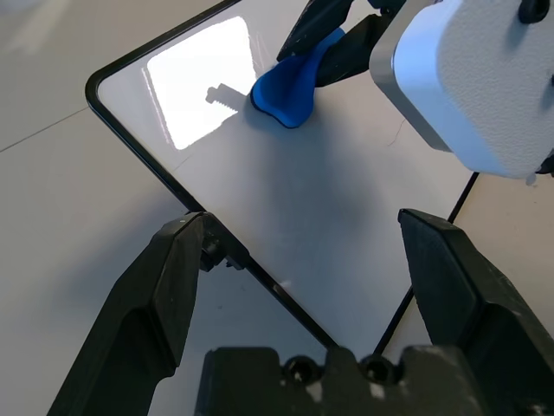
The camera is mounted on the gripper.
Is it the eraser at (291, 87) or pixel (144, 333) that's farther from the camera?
The eraser at (291, 87).
